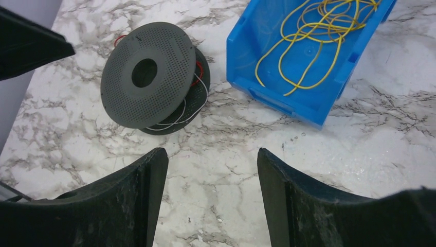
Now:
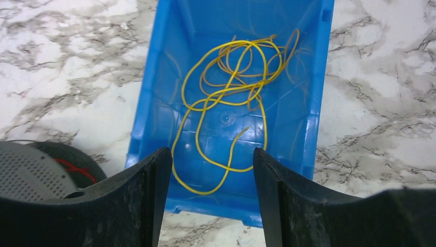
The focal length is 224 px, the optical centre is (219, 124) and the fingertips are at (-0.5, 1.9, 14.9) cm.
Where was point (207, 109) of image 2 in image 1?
[295, 41]
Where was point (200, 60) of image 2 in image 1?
[302, 4]
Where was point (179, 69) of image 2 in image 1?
[285, 8]
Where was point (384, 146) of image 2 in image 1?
out of view
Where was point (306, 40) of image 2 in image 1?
out of view
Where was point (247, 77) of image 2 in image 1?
[337, 23]
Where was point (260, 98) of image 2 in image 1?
[343, 40]
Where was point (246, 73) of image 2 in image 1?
[338, 19]
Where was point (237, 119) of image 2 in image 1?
[318, 53]
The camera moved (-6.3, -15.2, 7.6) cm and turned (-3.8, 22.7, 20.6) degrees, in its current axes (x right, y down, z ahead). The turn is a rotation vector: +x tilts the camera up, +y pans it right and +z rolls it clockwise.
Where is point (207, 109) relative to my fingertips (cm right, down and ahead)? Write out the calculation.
Match in image 1: (295, 41)
Lens distortion: small
Corrected for the turn = (295, 41) rotated by (3.8, -22.7, -20.6) degrees = (170, 20)
Shift in y = 20 - 109 = -89 px
Pixels from centre = 20 - 124 = -104 px
Depth = (focal length * move down - pixels from centre * move ahead) / shift = (224 * (-15.2) - (-104) * 7.6) / (-89) = (-3404.8 - (-790.4)) / (-89) = -2614.4 / (-89) = 29.4 cm
Right of the camera = (x - centre x) * depth / focal length = (207 - 219) * 29.4 / 224 = -1.6 cm
Down from the camera = (y - centre y) * depth / focal length = (109 - 124) * 29.4 / 224 = -2.0 cm
Offset = (right, down, depth) - fingertips = (-1.6, -2.0, 29.4) - (-0.5, 1.9, 14.9) = (-1.1, -3.9, 14.5) cm
Is that point where the fingertips would close? no
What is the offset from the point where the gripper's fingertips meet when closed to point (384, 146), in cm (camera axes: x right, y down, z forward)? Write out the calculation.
Match in image 1: out of view, so can't triangulate
Depth by eye: about 28.8 cm
Right of the camera: about 21.6 cm
Down from the camera: about 2.9 cm
Offset = (right, down, depth) - fingertips = (21.6, 2.9, 28.8) - (-0.5, 1.9, 14.9) = (22.1, 1.0, 13.9) cm
Is that point where the fingertips would close? no
